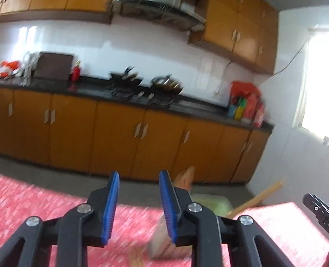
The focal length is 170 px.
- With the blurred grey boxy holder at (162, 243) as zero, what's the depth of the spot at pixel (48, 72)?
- 1.14 metres.
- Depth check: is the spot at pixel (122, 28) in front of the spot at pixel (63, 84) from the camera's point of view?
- Nope.
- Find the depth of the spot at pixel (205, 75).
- 1.96 metres.
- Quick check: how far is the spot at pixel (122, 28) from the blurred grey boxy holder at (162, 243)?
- 1.87 metres.
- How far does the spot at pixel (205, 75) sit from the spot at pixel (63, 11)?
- 1.68 metres.
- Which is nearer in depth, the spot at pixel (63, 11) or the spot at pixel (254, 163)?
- The spot at pixel (63, 11).
